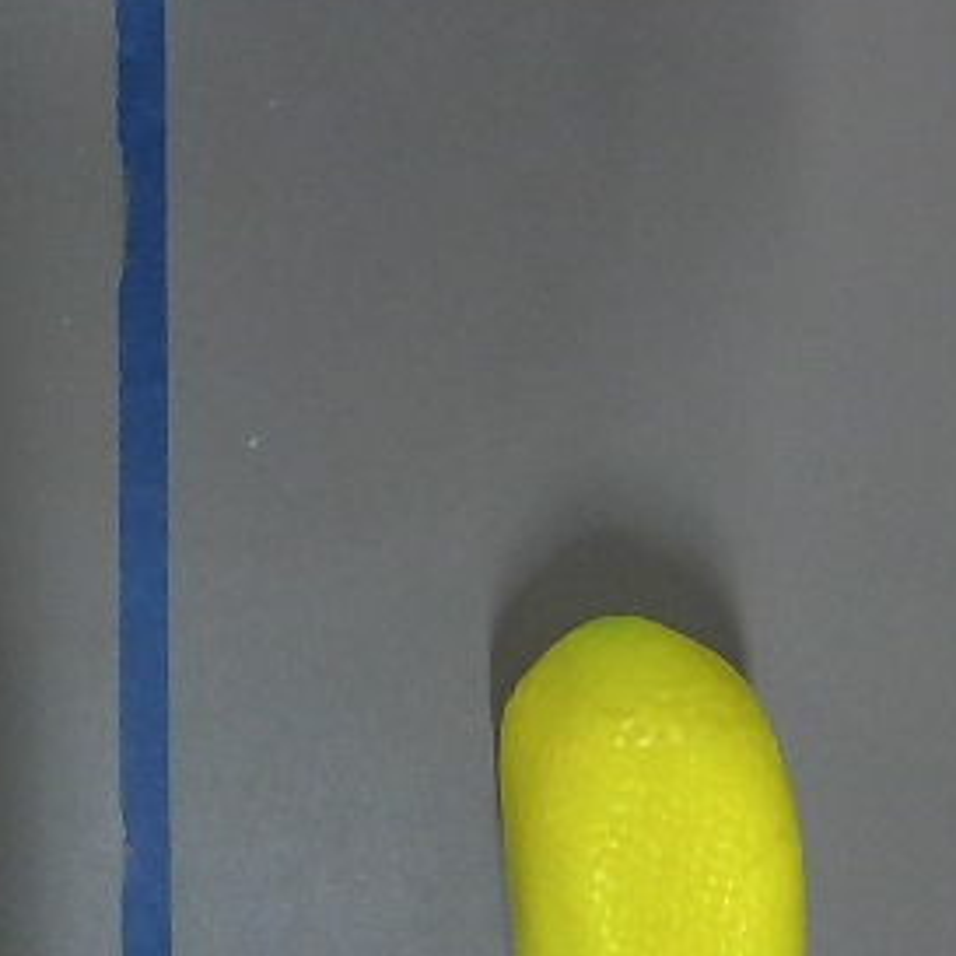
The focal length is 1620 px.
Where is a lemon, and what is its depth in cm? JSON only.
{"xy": [656, 870], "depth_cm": 28.0}
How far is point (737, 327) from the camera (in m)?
0.325
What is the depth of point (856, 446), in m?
0.325
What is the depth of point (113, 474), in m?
0.327
